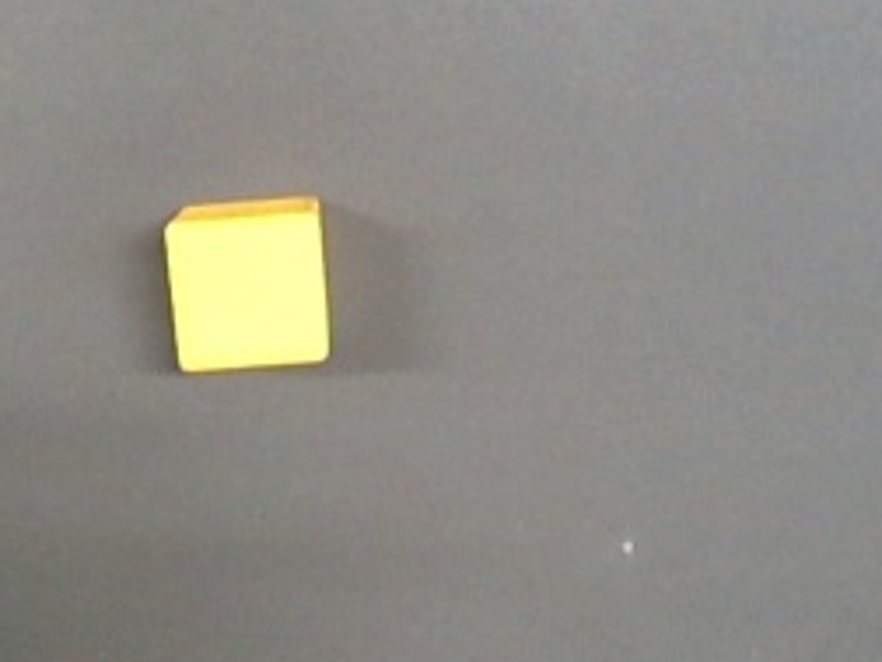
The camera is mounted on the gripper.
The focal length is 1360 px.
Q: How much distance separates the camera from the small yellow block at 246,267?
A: It's roughly 44.4 cm from the lens.
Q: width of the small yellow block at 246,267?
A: Close to 4.9 cm.
